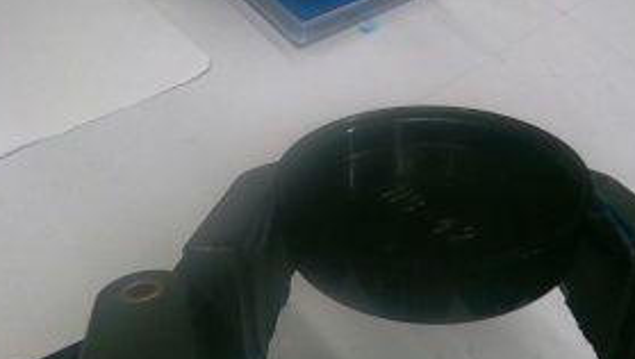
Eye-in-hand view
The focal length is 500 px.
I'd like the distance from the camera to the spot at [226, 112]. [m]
Looks like 0.187 metres.

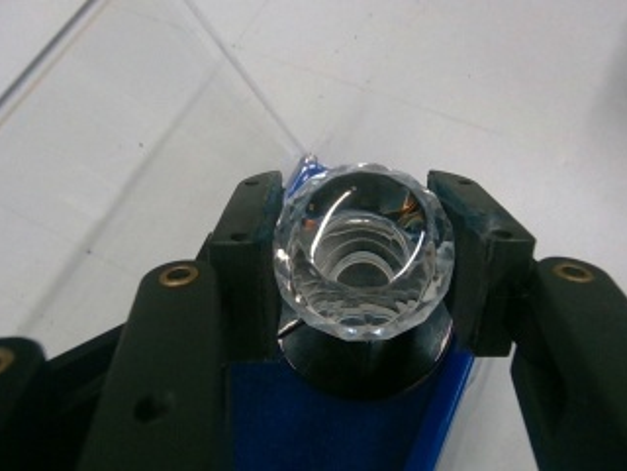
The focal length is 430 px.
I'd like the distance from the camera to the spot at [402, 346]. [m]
Looks like 0.125 metres.

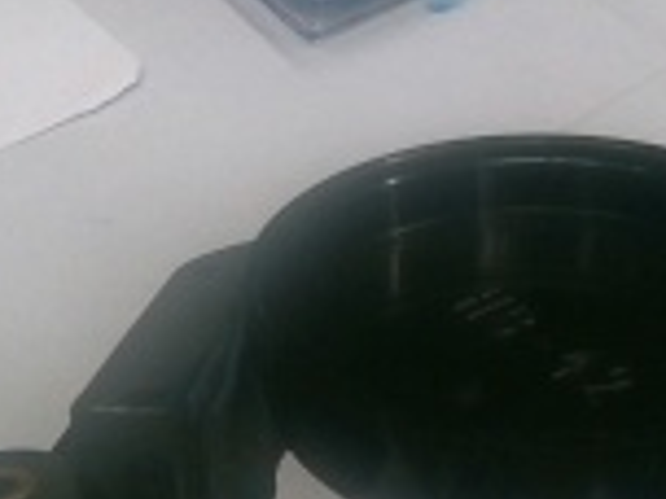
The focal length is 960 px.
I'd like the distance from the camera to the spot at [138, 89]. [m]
Looks like 0.197 metres.

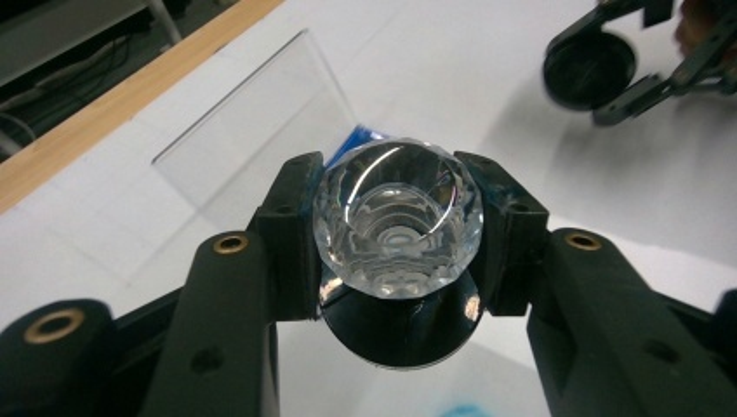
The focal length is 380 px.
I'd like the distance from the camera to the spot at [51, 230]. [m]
Looks like 0.292 metres.

